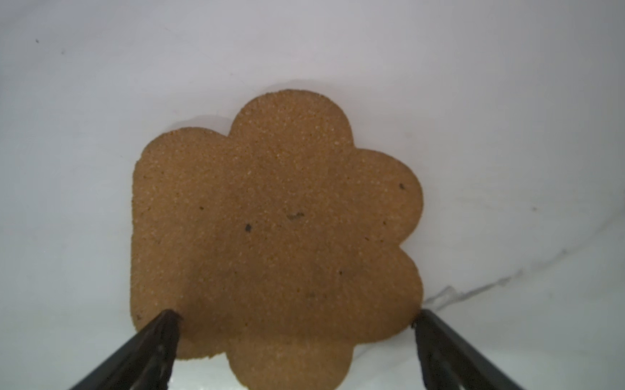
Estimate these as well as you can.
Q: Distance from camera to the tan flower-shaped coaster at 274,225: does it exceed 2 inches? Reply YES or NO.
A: YES
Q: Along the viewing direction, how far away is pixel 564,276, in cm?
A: 10.9 centimetres
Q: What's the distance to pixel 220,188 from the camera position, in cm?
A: 9.6 centimetres
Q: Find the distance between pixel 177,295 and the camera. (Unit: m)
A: 0.095 metres
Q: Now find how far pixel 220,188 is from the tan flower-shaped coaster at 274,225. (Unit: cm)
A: 2.7 centimetres
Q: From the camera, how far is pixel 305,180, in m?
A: 0.098 metres
